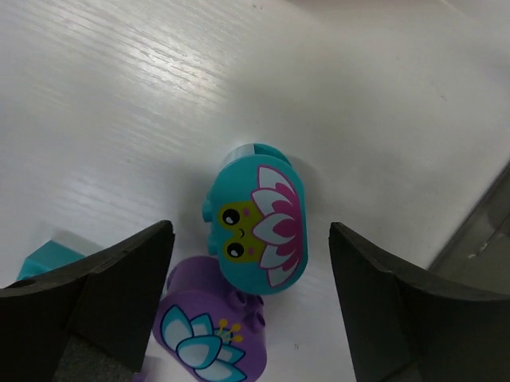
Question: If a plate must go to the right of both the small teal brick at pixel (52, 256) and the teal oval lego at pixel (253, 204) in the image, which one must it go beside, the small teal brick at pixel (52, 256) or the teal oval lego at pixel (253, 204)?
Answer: The teal oval lego

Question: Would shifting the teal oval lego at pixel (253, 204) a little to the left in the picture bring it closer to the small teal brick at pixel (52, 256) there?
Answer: Yes

